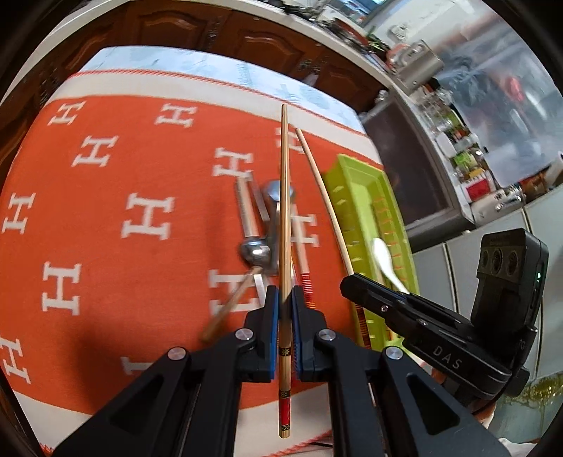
> How much further from the camera does the point at column 274, row 108 appear to be than the point at column 276, row 209?
It's 9.7 cm deeper.
> What's the range from the camera to the point at column 250, row 186?
The point at column 250, row 186 sits about 24.4 cm away.
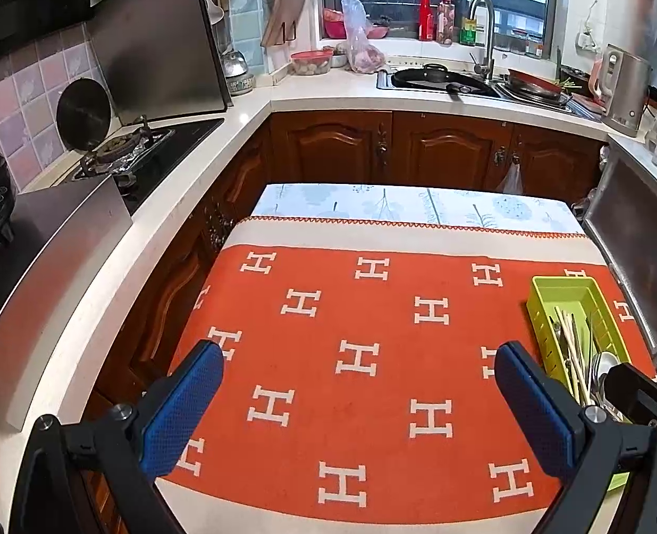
> How much further from the camera does the point at column 478, row 69 appear to be than the point at column 175, row 473?
It's 70.0 cm deeper.
> What's the range from the camera to the point at column 171, row 432?
The point at column 171, row 432 sits about 7.4 cm away.
